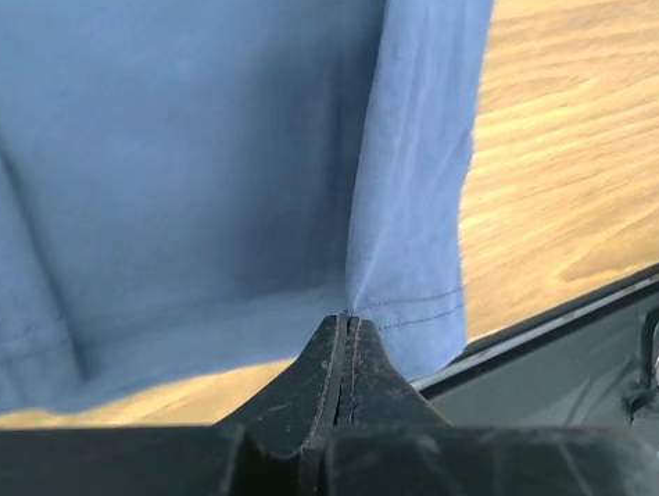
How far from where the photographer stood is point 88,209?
177mm

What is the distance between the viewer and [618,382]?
31.8 cm

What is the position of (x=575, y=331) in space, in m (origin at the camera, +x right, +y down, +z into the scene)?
(0.136, 0.046, 0.289)

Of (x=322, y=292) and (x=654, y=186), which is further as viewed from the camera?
(x=654, y=186)

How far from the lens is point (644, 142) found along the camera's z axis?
0.27 m

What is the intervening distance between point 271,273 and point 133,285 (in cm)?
4.8

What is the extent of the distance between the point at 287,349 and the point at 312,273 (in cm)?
3.2

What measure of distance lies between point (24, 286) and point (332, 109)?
0.384ft

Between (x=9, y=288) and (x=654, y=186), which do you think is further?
(x=654, y=186)

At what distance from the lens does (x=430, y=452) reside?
0.03 metres

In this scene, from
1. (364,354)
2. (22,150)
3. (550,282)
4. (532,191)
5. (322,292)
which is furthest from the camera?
(550,282)

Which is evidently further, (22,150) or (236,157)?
(236,157)

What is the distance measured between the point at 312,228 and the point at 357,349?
0.10 m

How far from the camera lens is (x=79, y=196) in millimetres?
175

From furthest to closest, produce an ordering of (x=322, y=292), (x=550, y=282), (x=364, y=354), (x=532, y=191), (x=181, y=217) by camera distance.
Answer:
(x=550, y=282) > (x=532, y=191) > (x=322, y=292) > (x=181, y=217) > (x=364, y=354)

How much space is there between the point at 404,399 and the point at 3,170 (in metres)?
0.14

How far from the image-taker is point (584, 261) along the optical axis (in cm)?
27.7

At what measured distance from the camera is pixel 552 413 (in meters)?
0.30

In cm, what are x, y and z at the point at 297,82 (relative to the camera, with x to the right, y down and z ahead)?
(-1.1, -5.7, 19.3)

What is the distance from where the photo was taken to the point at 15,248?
17.1 cm

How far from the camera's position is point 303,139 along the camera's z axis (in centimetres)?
19.9

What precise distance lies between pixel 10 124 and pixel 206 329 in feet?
0.29

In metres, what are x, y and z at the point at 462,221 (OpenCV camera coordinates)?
(0.059, -0.012, 0.237)
